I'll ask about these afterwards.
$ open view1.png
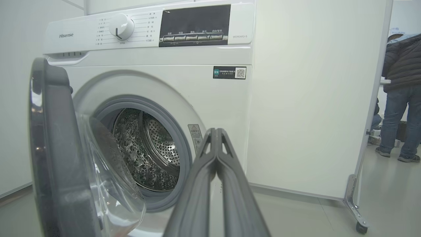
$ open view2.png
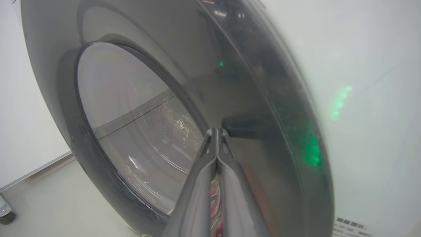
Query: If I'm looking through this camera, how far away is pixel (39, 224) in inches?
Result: Around 21.1 in
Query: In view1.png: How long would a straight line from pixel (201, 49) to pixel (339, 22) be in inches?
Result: Around 24.3 in
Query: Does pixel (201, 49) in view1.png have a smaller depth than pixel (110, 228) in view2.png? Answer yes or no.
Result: Yes
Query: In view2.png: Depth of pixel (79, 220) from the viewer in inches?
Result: Around 21.2 in
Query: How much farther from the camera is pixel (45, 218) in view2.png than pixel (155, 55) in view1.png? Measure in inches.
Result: 12.9 in
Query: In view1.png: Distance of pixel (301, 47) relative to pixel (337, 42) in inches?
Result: Around 4.6 in
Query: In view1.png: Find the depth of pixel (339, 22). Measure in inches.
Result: Around 21.1 in
